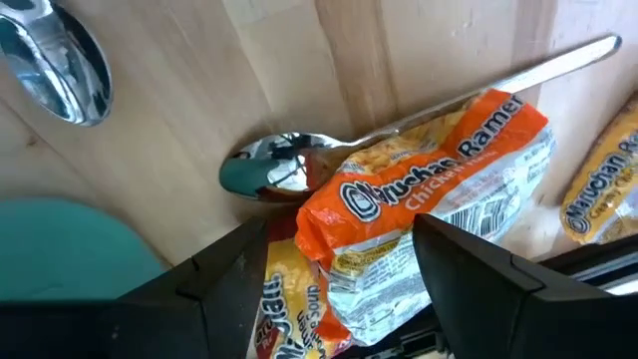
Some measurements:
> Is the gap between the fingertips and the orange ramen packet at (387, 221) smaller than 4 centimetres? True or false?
True.
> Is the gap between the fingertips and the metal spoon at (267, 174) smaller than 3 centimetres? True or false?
False.
